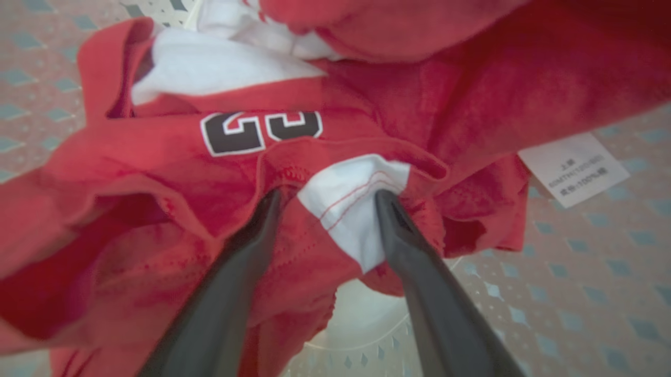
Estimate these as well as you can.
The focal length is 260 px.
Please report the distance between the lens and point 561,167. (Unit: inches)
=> 4.1
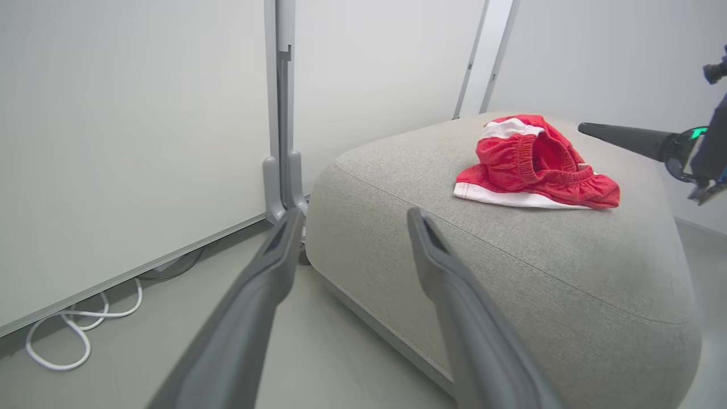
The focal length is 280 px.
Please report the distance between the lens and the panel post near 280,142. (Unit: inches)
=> 28.9
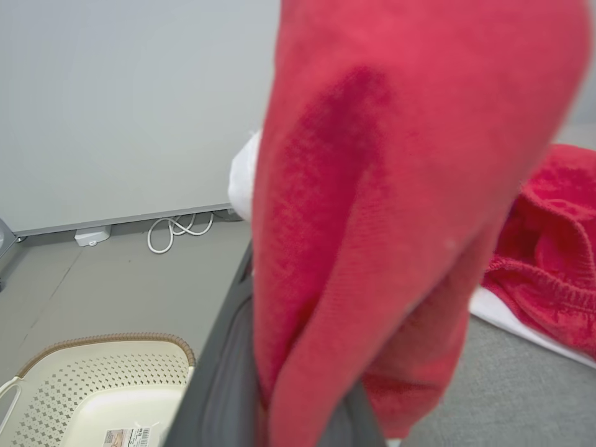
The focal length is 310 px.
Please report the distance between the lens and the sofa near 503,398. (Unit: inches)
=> 7.7
